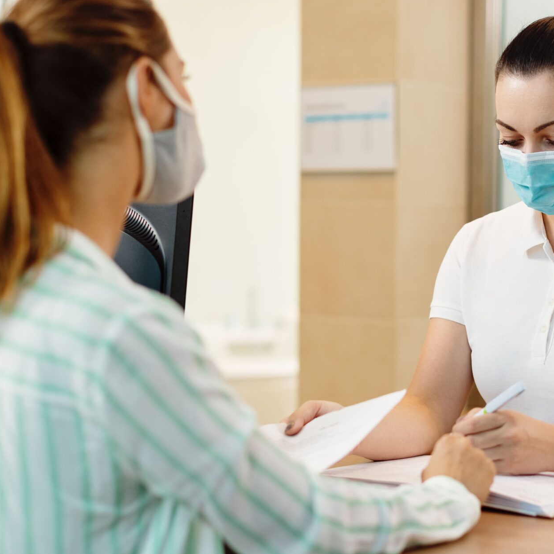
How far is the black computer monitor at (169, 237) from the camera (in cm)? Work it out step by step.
Endpoints: (184, 199), (184, 308)
True span ~ 15.6 cm
Span in pixels = 308 - 199 = 109 px
Focal length ~ 1050 px
Distance = focal length * true span / span in pixels = 1050 * 15.6 / 109 = 150.3 cm
